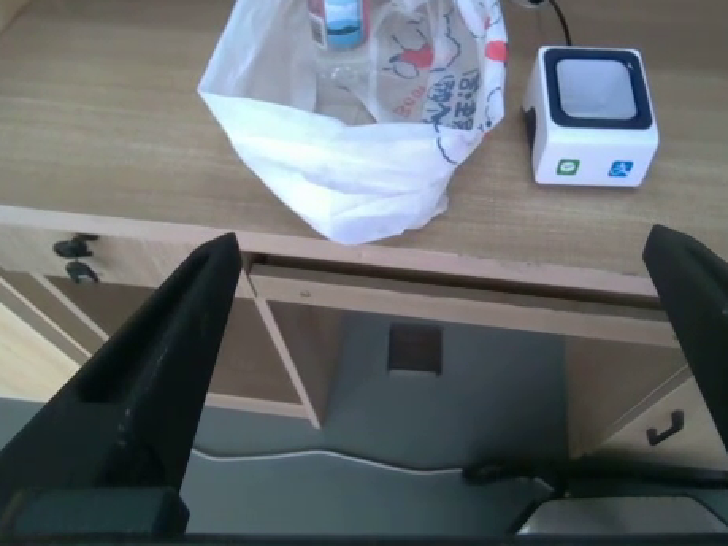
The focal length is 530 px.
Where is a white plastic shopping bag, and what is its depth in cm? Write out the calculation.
Position in the image: (357, 165)
Edges: (210, 109), (503, 109)
Size in the image = 503 - 210 = 293 px
Physical size ≈ 22.9 cm
Distance = focal length * physical size / size in the image = 530 * 22.9 / 293 = 41.4 cm
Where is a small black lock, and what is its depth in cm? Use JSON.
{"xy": [68, 249], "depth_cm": 47.6}
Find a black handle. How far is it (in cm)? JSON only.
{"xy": [657, 437], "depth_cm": 77.1}
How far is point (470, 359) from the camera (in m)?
1.128
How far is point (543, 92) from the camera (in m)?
0.438
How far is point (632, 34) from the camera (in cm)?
58.6
